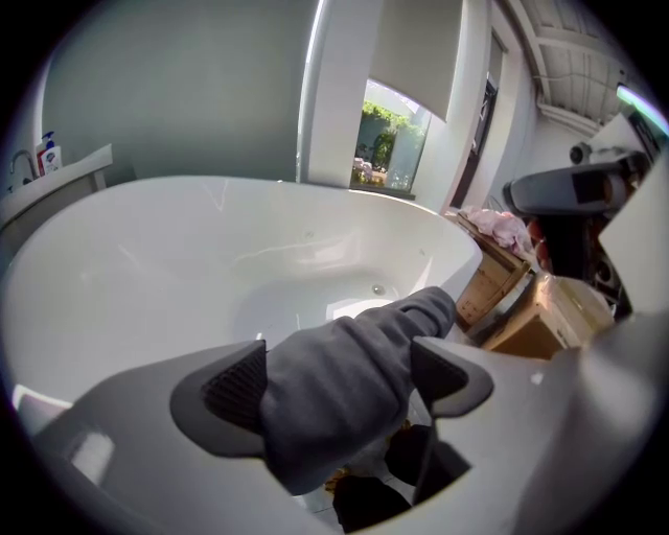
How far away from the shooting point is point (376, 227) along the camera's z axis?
2.519ft

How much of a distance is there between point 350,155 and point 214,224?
0.603 m

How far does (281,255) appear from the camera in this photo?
67.5 cm

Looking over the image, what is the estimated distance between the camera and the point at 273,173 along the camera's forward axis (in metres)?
0.653

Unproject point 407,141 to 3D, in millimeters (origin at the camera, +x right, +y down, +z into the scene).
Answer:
(531, -959, 966)

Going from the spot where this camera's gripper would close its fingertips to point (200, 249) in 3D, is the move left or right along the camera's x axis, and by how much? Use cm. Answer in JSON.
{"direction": "left", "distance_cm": 49.1}

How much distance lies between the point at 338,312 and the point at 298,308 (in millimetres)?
173

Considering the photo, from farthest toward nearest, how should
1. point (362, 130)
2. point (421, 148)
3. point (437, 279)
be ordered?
point (421, 148) → point (362, 130) → point (437, 279)

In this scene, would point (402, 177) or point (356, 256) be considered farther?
point (402, 177)

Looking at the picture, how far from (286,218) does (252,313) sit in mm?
418

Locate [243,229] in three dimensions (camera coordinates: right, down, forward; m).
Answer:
(-0.361, -0.138, 0.535)

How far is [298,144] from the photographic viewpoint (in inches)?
23.91

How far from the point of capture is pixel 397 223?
747mm

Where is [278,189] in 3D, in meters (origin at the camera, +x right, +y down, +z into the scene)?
(-0.219, -0.281, 0.525)

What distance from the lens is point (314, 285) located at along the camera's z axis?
74.9 centimetres

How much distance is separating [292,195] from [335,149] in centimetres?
26.1

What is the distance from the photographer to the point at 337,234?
736 mm

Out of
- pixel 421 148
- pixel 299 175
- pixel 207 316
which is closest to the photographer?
pixel 207 316

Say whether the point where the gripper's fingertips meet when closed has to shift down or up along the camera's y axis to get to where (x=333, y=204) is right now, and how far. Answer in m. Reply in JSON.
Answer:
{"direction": "up", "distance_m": 0.317}

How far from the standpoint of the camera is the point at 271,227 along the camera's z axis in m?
0.589

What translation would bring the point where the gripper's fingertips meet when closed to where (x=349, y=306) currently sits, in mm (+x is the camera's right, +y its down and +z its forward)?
(44, 134, 588)

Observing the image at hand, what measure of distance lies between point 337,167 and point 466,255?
0.607m

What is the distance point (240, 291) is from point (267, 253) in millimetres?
200

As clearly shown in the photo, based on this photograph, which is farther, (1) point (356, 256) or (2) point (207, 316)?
(1) point (356, 256)

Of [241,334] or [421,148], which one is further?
[421,148]

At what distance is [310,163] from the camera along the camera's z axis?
1.825 feet

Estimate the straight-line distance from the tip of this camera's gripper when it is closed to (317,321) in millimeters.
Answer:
555
